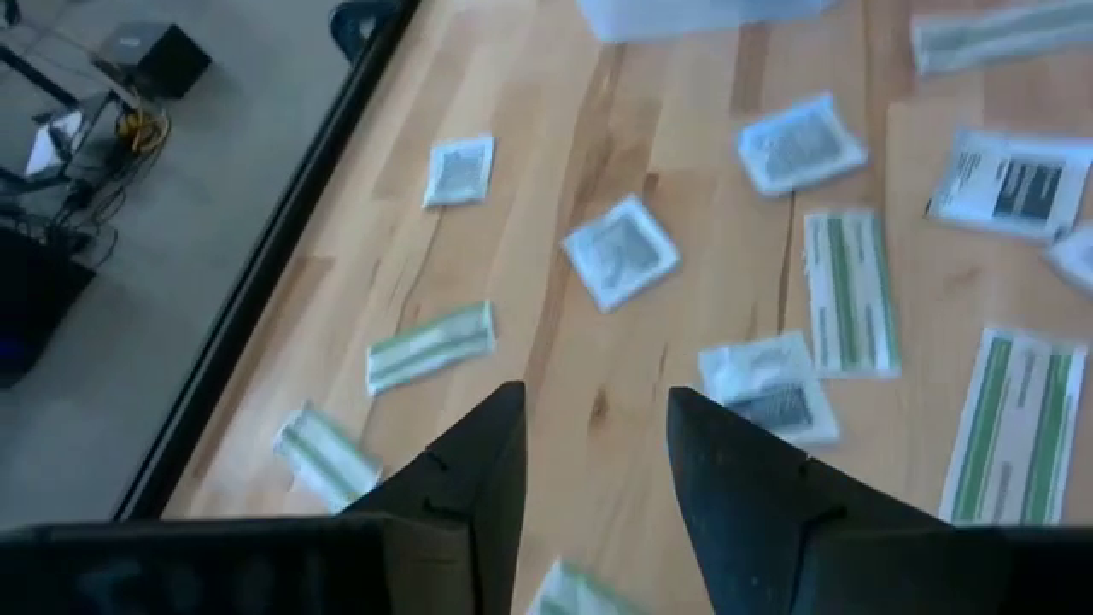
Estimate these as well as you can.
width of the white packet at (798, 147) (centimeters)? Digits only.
5.8
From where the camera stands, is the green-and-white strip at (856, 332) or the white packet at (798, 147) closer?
green-and-white strip
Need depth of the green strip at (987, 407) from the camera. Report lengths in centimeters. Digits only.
22.4
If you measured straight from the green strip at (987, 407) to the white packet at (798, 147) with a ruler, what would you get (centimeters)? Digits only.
16.3
